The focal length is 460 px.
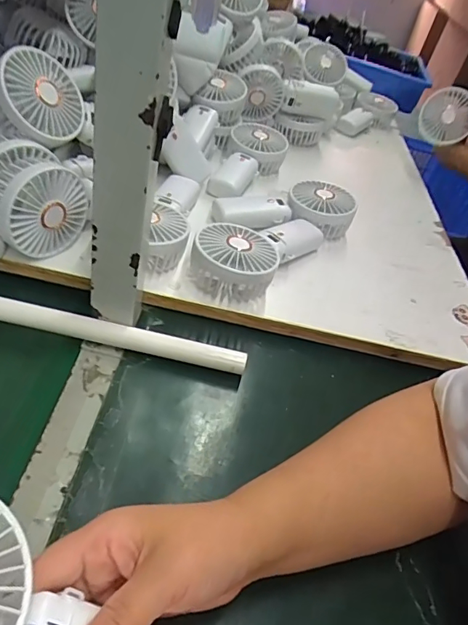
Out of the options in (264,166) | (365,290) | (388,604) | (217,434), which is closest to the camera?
(388,604)

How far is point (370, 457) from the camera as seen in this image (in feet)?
1.015

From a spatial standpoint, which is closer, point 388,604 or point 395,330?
point 388,604

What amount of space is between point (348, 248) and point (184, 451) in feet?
1.179

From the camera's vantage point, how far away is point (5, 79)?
1.352 feet

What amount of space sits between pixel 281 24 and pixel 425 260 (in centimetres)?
53.4

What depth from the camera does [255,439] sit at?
38.6 cm

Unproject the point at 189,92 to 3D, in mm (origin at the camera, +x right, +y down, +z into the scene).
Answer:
(-61, -300, 631)

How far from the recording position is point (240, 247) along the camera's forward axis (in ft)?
1.482

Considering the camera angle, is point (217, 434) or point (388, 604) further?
point (217, 434)

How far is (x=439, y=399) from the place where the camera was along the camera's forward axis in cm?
34.9

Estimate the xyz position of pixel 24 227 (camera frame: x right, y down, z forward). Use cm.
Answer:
(-18.4, -7.4, 40.7)

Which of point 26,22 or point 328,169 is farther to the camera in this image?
point 328,169

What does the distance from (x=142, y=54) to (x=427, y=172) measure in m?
1.615

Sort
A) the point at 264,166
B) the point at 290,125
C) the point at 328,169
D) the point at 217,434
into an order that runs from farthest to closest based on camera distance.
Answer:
the point at 328,169, the point at 290,125, the point at 264,166, the point at 217,434

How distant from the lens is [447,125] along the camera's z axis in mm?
773

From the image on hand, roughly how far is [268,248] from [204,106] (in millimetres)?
280

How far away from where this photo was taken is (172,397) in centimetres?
39.8

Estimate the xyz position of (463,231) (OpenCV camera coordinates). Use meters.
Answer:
(0.698, -0.247, 1.409)

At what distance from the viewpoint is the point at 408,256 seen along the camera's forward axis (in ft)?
2.042

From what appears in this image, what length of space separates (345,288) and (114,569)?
1.281 feet

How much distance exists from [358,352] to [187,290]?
0.615ft

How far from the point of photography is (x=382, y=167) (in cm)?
89.6
